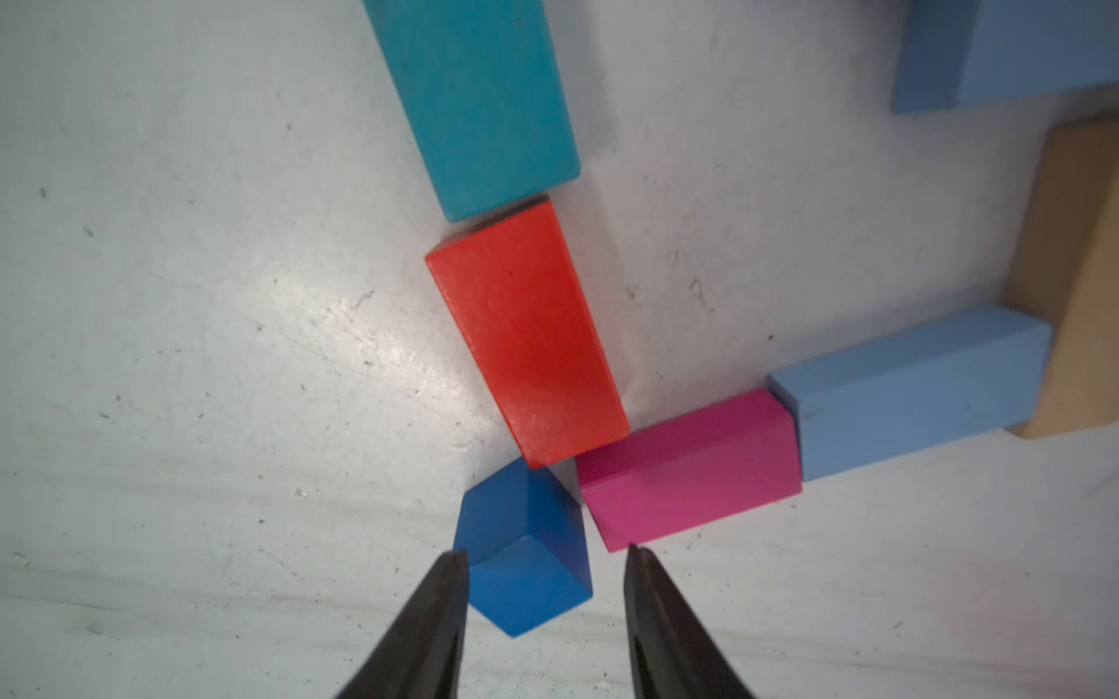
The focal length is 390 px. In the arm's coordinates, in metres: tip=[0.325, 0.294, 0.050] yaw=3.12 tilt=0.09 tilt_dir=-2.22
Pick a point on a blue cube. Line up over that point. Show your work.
Blue cube: pixel (520, 545)
Spot straight below the gripper: (550, 548)
Offset right in the image ≈ -0.008 m
Offset up in the image ≈ 0.003 m
Image right, in the arm's axes = (cos(yaw), sin(yaw)) = (cos(3.12), sin(3.12)) = (-1.000, 0.022)
Image up, in the arm's axes = (-sin(yaw), cos(yaw)) = (-0.022, -1.000)
Move = offset right * image right + offset up * image up = -0.008 * (-1.000, 0.022) + 0.003 * (-0.022, -1.000) = (0.008, -0.003) m
New position = tip + move = (0.325, 0.294) + (0.008, -0.003) = (0.333, 0.291) m
Length of the move = sqrt(0.008^2 + (-0.003)^2) = 0.009 m
Lined up already (within 0.02 m)? 0.009 < 0.02, so yes
